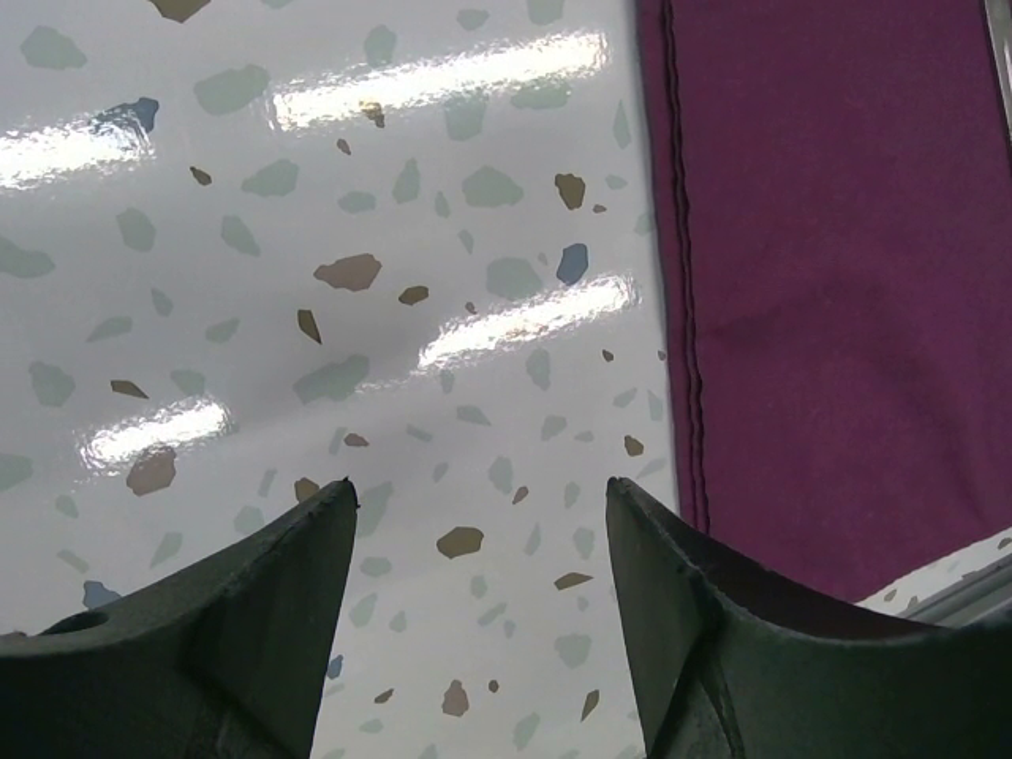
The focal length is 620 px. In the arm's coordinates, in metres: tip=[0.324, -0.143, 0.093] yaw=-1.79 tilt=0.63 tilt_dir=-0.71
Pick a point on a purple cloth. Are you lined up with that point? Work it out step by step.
Purple cloth: at (834, 177)
Where the gripper would land if lowered vertically: (417, 389)
Error right in the image ≈ 0.174 m
Error up in the image ≈ 0.077 m
Image right, in the arm's axes = (cos(yaw), sin(yaw)) = (cos(-1.79), sin(-1.79)) = (-0.217, -0.976)
Image up, in the arm's axes = (-sin(yaw), cos(yaw)) = (0.976, -0.217)
Move = error right * image right + error up * image up = 0.174 * (-0.217, -0.976) + 0.077 * (0.976, -0.217) = (0.037, -0.187) m
Goal = tip + move = (0.324, -0.143) + (0.037, -0.187) = (0.361, -0.330) m
Distance to move = sqrt(0.037^2 + (-0.187)^2) = 0.191 m
Lined up (within 0.02 m)? 0.191 >= 0.02, so no
